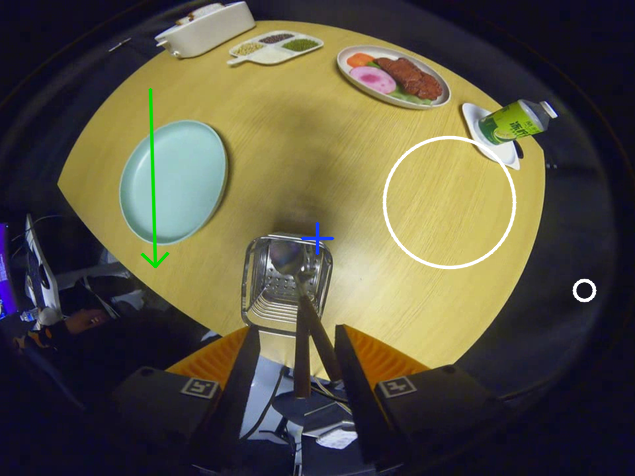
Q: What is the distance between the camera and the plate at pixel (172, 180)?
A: Around 10.8 inches.
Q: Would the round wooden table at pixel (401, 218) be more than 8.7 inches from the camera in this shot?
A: Yes
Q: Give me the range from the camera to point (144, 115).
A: It's about 10.6 inches away.
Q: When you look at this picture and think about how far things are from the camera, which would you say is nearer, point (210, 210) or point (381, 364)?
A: Point (381, 364) is closest.
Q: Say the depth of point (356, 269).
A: 11.5 inches.
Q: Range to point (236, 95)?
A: It's roughly 10.6 inches from the lens.
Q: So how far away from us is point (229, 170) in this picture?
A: 11.2 inches or so.
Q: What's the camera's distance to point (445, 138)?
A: 10.6 inches or so.
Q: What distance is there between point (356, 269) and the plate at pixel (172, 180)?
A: 12.6 inches
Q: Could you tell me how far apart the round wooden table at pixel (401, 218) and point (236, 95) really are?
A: Best guess: 13.8 inches.
